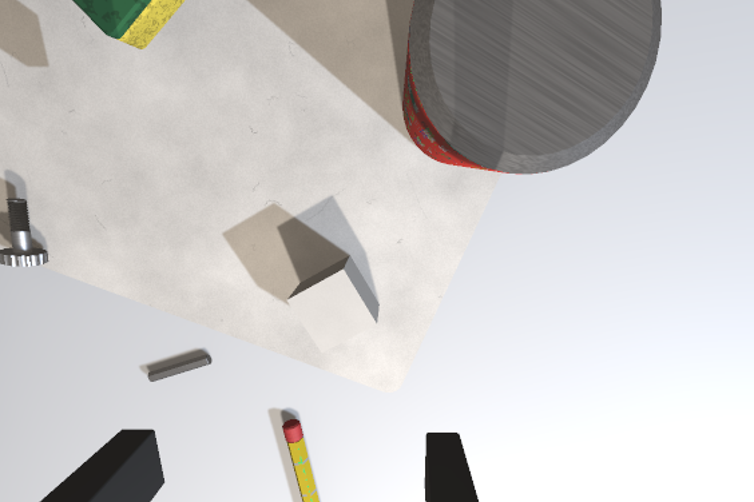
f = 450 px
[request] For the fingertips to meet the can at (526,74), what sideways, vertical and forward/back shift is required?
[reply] 2.2 inches to the right, 3.7 inches up, 0.1 inches forward
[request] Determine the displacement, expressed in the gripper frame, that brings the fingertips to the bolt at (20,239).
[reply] 6.2 inches to the left, 1.5 inches up, 4.6 inches forward
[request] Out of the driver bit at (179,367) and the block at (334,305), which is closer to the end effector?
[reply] the block
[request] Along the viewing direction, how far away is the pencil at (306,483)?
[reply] 10.9 inches
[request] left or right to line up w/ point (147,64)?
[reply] left
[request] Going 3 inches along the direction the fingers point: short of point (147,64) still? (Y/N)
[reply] Y
